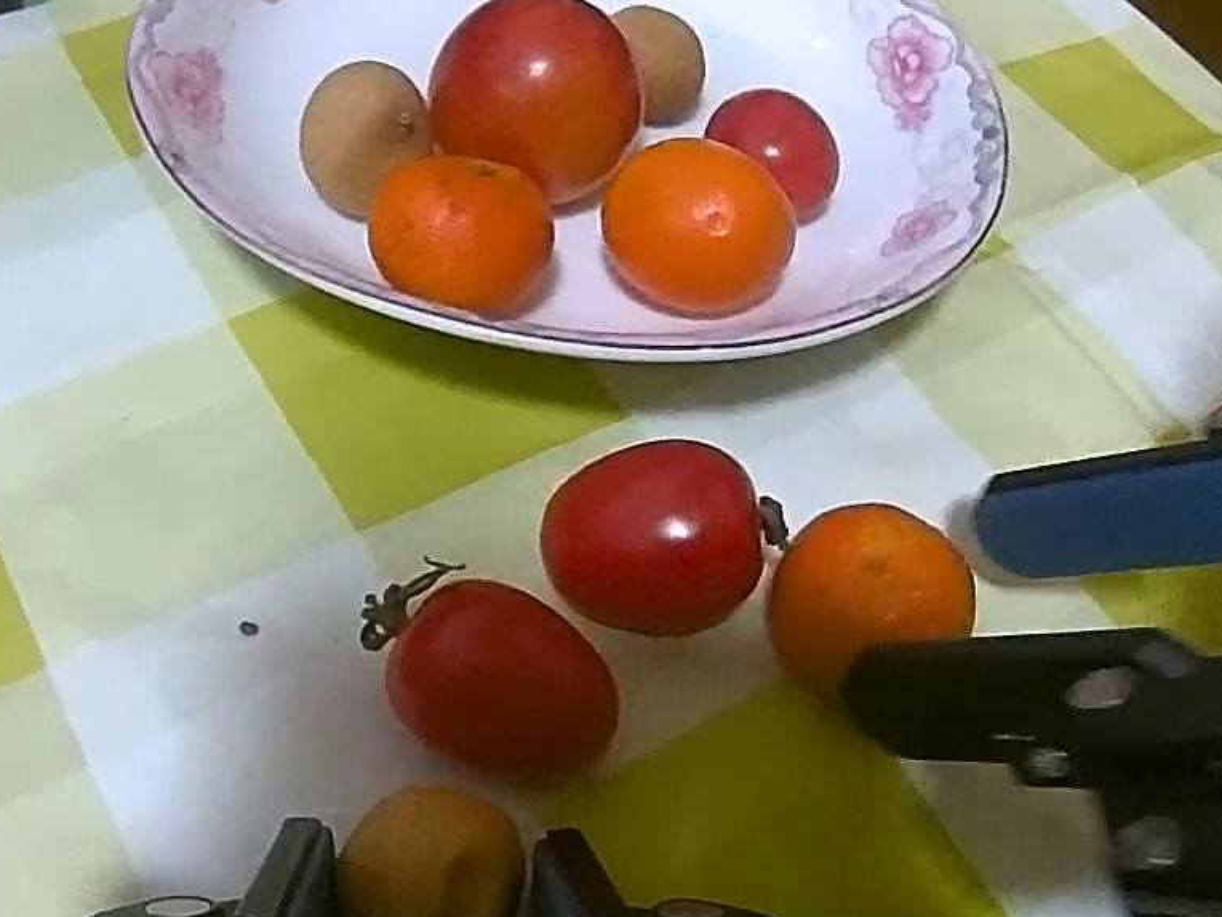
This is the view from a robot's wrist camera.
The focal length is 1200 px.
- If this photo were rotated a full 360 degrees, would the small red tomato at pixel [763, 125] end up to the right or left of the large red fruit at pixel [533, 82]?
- right
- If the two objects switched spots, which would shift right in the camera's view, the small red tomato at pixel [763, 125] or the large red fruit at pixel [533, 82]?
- the large red fruit
